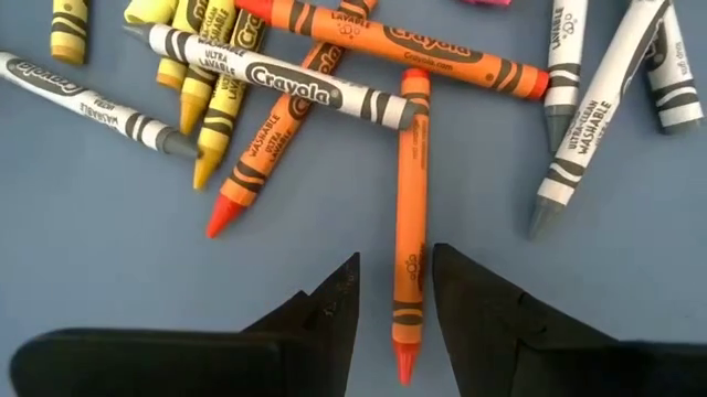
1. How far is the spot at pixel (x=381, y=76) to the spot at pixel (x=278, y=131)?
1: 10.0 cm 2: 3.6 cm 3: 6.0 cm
2
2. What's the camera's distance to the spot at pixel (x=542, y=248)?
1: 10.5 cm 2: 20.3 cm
1
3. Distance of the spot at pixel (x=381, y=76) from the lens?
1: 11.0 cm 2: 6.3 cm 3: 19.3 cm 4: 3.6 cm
1
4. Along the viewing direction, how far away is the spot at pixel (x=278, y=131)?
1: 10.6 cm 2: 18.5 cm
1
